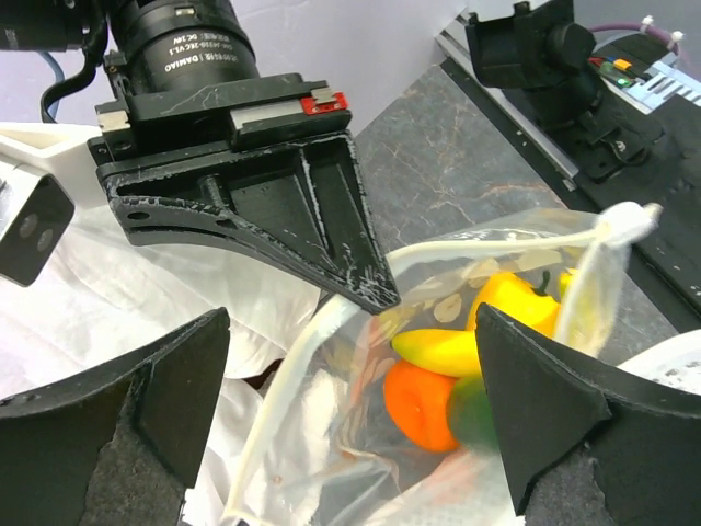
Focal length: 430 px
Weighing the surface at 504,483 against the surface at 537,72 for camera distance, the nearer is the surface at 504,483.
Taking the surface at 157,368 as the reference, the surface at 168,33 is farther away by 7.8 centimeters.
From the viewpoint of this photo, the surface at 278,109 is 17.0 centimeters away.
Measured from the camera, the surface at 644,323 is 33.3 centimeters away.
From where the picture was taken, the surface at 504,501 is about 32.6 centimeters away.
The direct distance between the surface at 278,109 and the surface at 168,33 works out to 5.6 centimeters.
